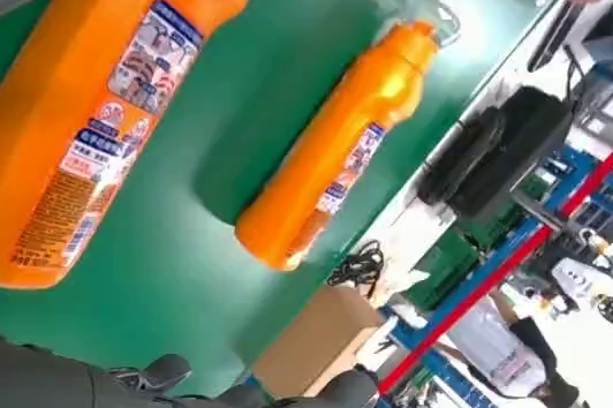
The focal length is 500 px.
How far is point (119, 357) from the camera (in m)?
0.580
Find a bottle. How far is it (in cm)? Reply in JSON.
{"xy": [376, 96], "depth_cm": 45.1}
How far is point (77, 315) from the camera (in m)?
0.466
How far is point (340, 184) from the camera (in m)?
0.494
